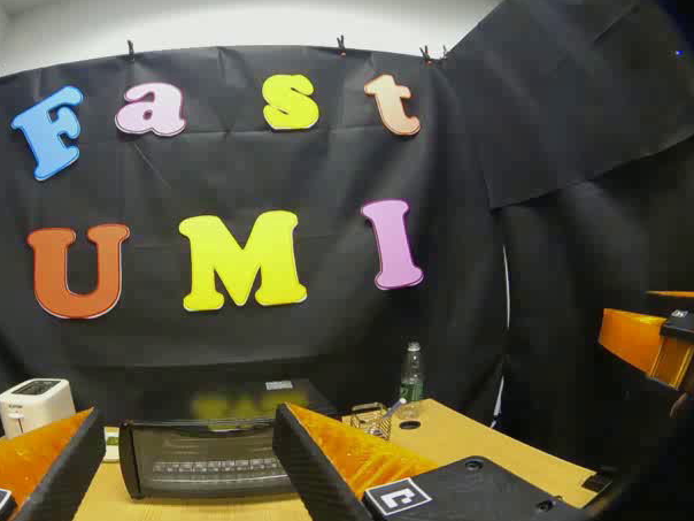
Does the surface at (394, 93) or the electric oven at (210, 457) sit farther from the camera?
The surface at (394, 93).
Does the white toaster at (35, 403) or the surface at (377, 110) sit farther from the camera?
The surface at (377, 110).
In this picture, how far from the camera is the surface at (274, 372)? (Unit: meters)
0.885 meters.
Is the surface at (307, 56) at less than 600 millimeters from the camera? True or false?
False.
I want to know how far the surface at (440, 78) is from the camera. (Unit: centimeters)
122.8 centimeters.
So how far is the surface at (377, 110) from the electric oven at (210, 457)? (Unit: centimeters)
116.1 centimeters.
